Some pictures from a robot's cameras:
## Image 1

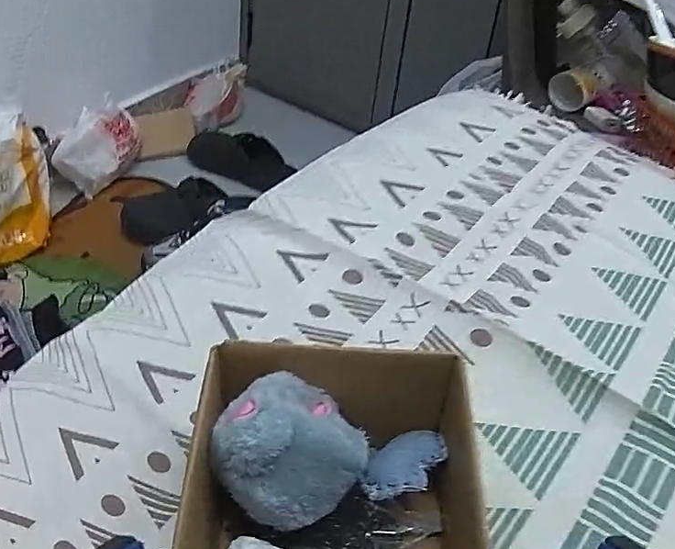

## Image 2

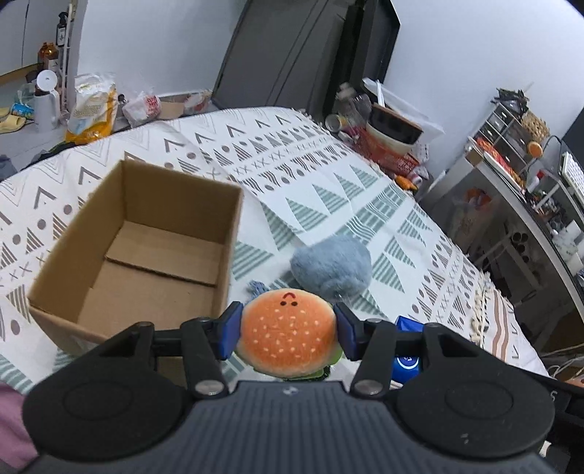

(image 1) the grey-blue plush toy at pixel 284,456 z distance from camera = 0.364 metres
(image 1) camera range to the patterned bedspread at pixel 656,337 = 0.578 metres
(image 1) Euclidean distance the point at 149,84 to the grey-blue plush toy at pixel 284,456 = 1.495 metres
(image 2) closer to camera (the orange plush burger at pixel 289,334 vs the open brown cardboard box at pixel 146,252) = the orange plush burger
